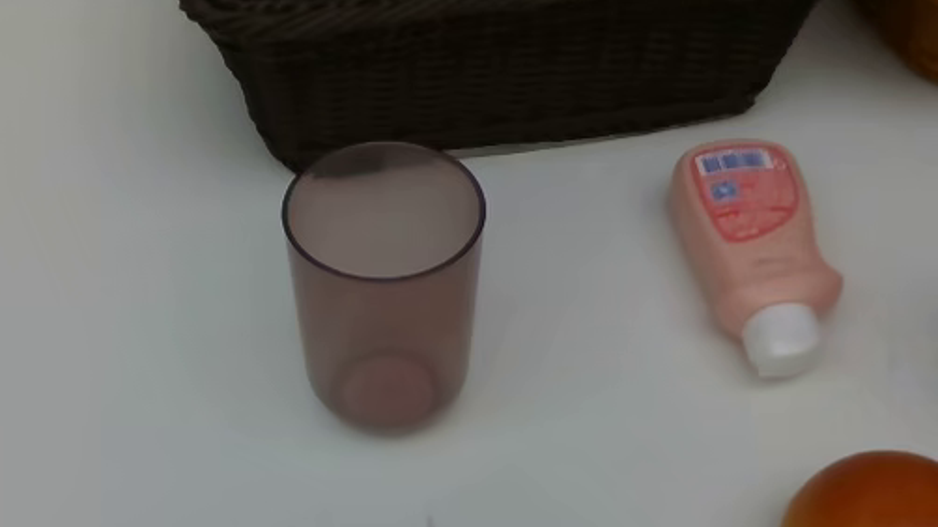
Longest visible extent of the mauve cup seen at (385, 284)? Roughly is fine.

Roughly 0.11m.

How broad is the mauve cup seen at (385, 284)? Roughly is fine.

Roughly 0.06m.

Between the mauve cup seen at (385, 284) and the pink tube seen at (748, 251), what's the distance? Roughly is fine.

Roughly 0.17m.

From the camera's point of view, is the pink tube seen at (748, 251) or the mauve cup seen at (385, 284) farther away?

The pink tube.

